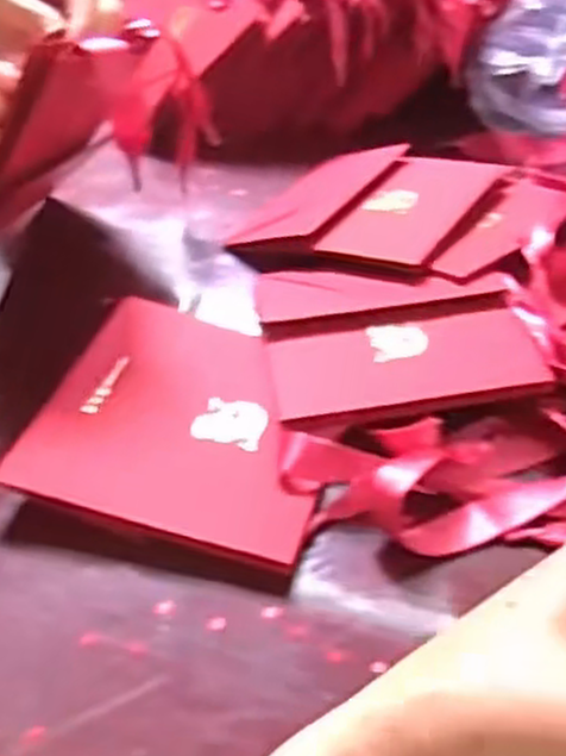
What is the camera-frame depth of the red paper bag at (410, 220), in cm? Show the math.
Edge pixels: (314, 250), (506, 172)
Actual size parallel to the image plane ≈ 13.4 cm
Apparent size = √((506 - 314)² + (250 - 172)²) = 207 px
Focal length ≈ 950 px
Depth = focal length · actual size / apparent size = 950 · 13.4 / 207 = 61.5 cm
